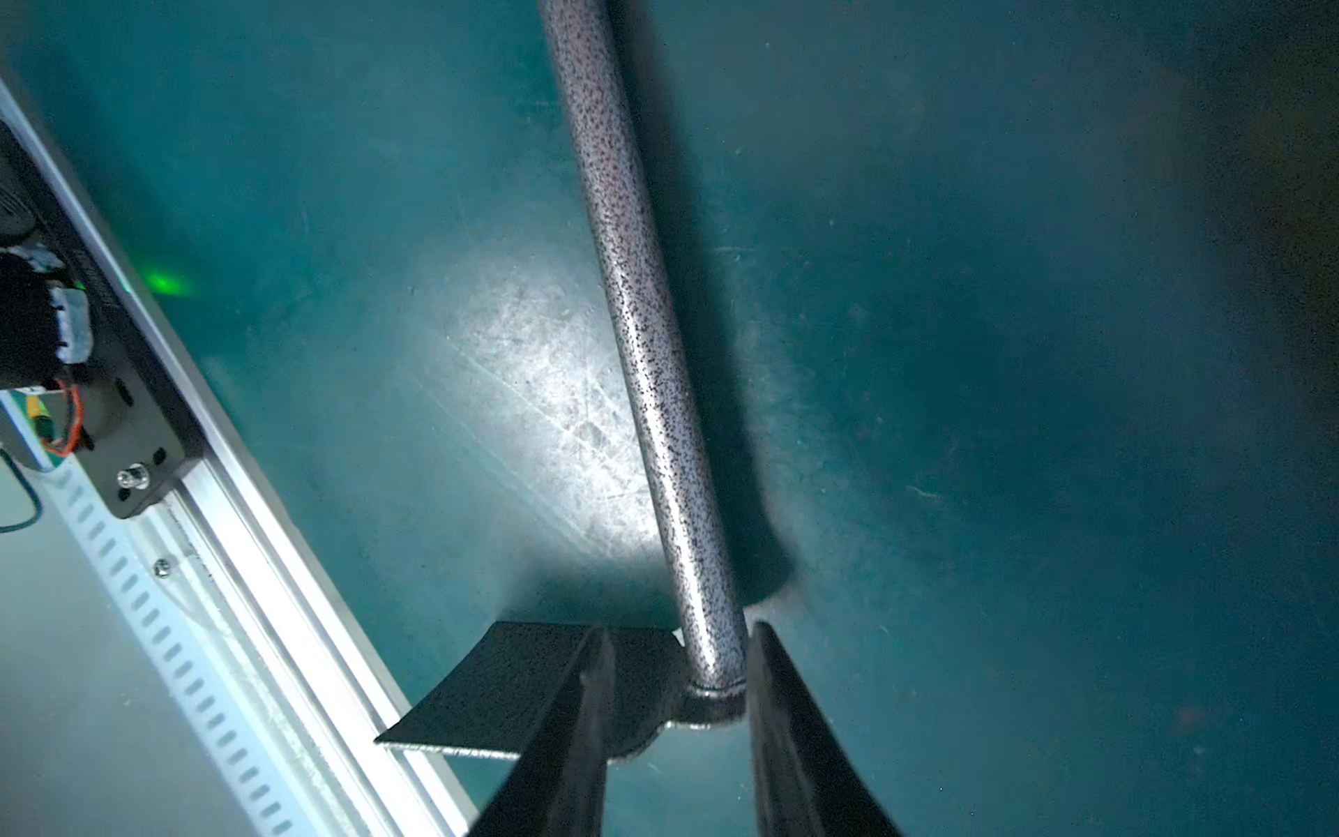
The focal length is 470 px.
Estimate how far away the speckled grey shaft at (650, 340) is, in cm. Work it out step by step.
Physical size ≈ 2.1 cm
Edge pixels: (618, 348), (679, 334)
Size in the image = sqrt((679 - 618)^2 + (348 - 334)^2) = 63 px
Depth = focal length * physical size / size in the image = 470 * 2.1 / 63 = 15.7 cm
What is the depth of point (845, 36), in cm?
15.6
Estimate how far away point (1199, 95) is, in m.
0.139
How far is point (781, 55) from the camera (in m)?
0.161
